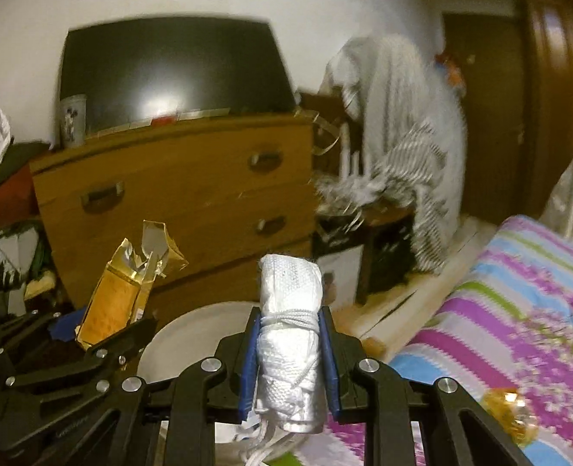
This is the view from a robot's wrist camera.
The spot at pixel (420, 290) appears at a camera distance of 119.8 cm.
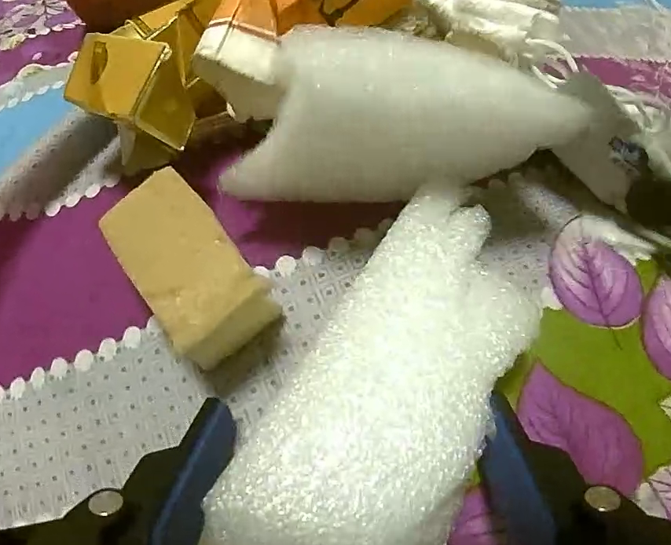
The spot at pixel (99, 200) appears at a camera distance of 15.7 cm.
